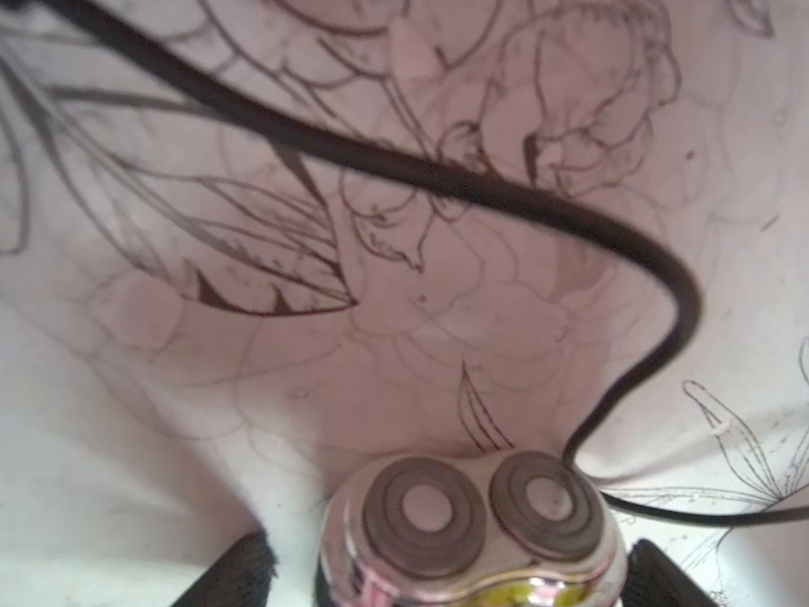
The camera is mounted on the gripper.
To aim at the shaver seen at x=473, y=519, where should the TCP go, across and up or down? -> right by 4 millimetres, then up by 23 millimetres
